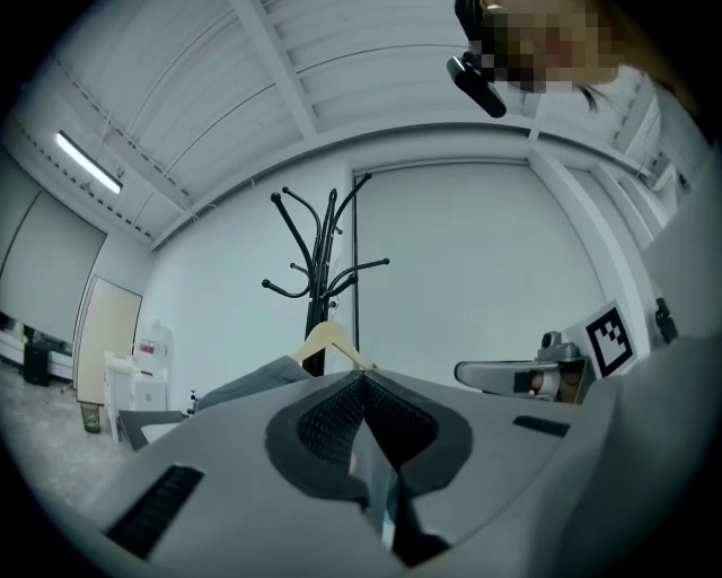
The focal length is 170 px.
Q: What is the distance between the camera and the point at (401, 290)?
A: 84.7cm.
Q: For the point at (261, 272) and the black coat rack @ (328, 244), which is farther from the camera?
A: The point at (261, 272).
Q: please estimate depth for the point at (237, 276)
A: 97.7cm.
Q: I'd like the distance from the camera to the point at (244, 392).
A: 18.6cm.
